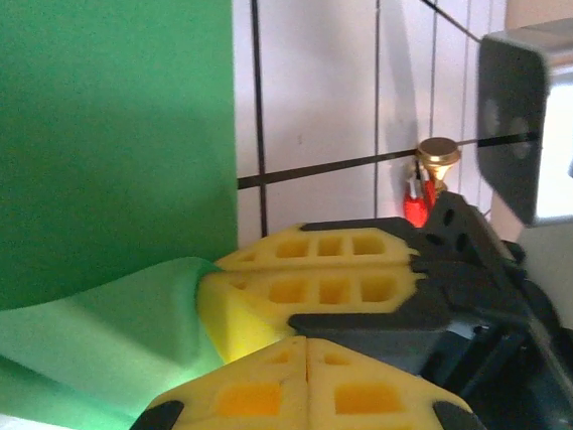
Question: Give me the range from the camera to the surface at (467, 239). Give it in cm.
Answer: 12.8 centimeters

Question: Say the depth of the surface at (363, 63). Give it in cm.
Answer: 20.0 centimeters

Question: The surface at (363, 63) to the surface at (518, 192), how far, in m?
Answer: 0.130 meters

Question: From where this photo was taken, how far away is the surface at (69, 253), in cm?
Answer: 9.3 centimeters

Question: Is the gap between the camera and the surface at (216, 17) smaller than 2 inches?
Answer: no

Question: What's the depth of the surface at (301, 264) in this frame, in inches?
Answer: 4.6 inches

